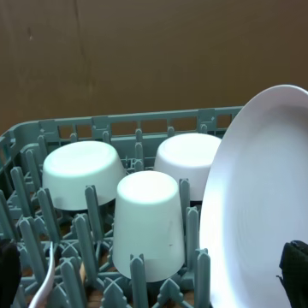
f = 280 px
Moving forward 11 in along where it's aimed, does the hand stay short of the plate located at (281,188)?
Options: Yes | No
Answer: No
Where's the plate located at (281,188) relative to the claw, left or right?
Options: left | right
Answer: right
